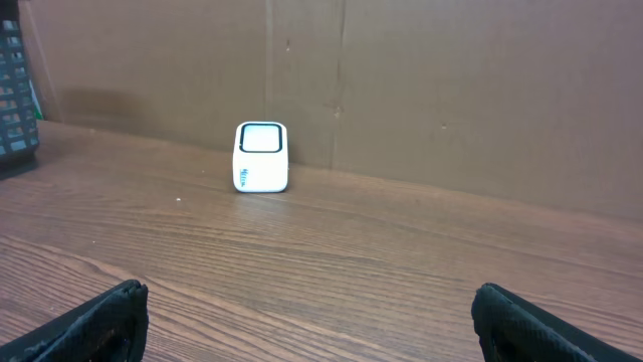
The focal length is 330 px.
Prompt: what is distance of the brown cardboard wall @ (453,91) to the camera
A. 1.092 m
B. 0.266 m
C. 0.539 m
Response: C

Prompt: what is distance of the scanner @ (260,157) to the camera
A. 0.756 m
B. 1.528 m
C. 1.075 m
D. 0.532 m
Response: D

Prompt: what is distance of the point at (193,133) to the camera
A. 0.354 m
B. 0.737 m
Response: B

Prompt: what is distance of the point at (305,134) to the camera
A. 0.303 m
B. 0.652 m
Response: B

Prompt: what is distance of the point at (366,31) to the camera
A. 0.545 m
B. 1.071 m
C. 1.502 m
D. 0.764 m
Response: A

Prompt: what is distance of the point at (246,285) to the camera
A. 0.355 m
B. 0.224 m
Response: A

